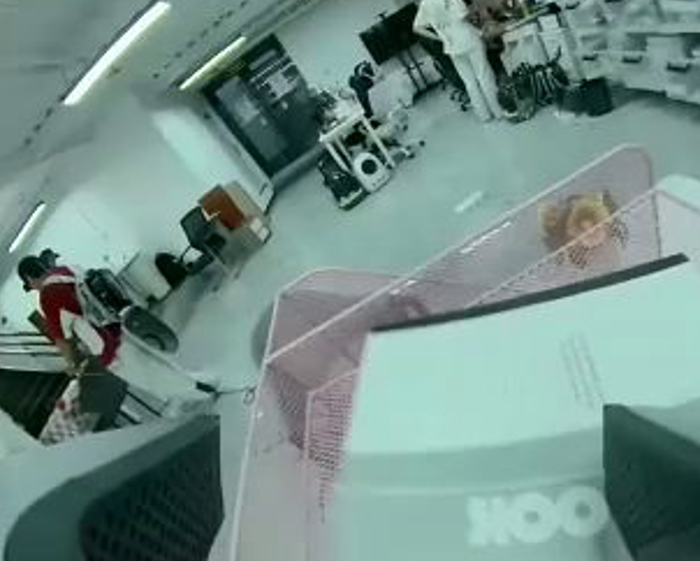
3D distance between the spot at pixel 573,61 and the spot at pixel 529,54: 1.8 ft
depth to the spot at pixel 691,8: 3.2 ft
deeper of the spot at pixel 147,279 and the spot at pixel 96,179: the spot at pixel 147,279
straight-line distance the spot at pixel 316,8 to the spot at pixel 691,8: 19.2 ft
the spot at pixel 573,61 z-depth: 7.9 ft
the spot at pixel 529,54 z-depth: 9.2 ft
